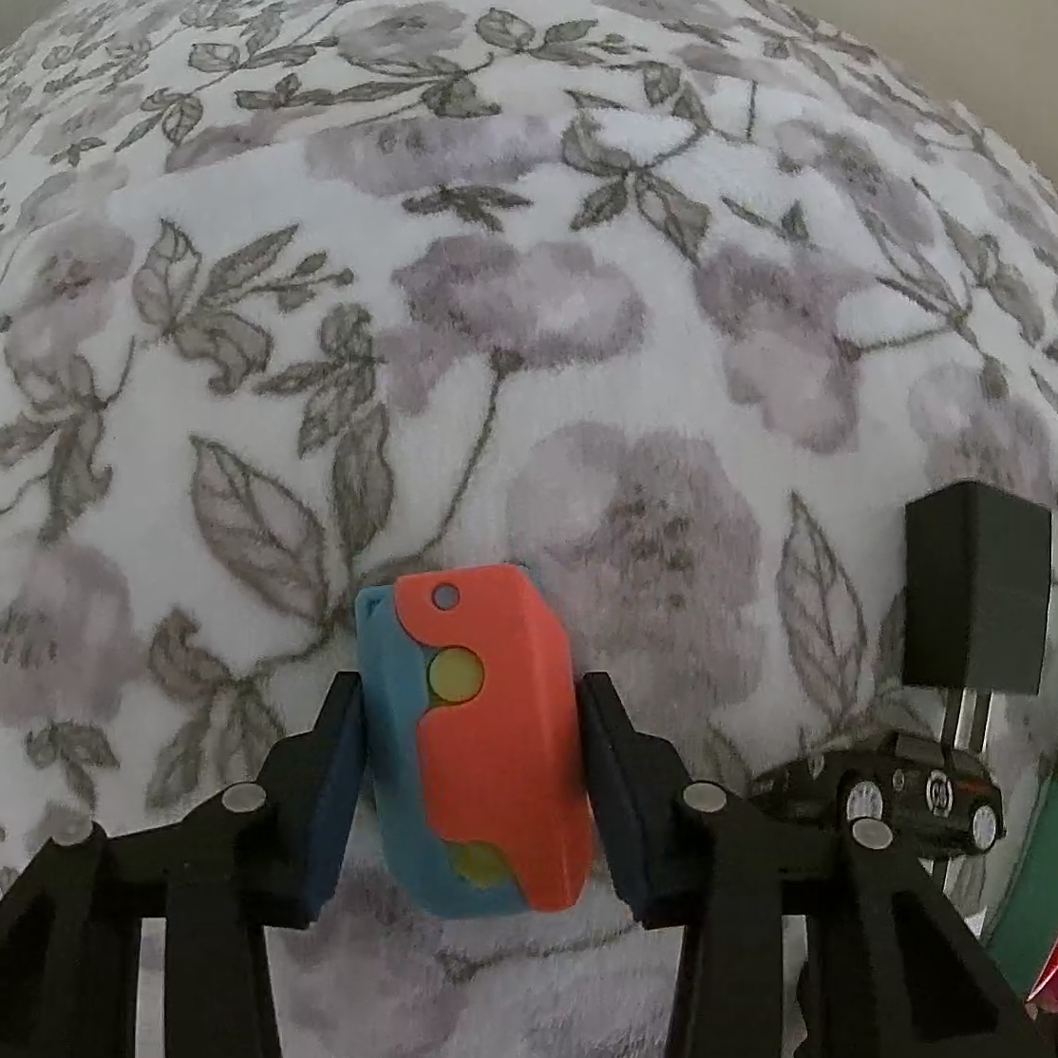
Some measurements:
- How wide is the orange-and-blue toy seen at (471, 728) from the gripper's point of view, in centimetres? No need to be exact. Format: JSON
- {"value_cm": 4}
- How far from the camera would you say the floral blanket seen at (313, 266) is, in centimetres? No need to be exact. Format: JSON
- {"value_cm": 15}
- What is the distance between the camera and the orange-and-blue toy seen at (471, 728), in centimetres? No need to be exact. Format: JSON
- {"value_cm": 10}
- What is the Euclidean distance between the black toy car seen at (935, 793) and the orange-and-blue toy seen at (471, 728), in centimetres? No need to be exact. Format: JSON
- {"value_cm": 10}
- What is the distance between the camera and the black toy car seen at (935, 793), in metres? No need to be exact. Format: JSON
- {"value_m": 0.09}
